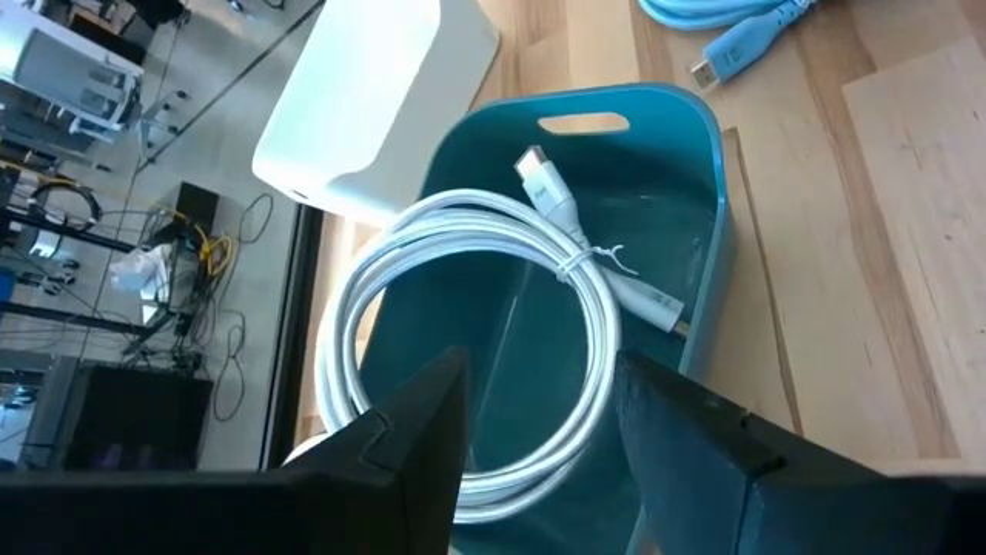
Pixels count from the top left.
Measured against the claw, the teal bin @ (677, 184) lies right.
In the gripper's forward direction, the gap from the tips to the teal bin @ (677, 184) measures 14.5 cm.
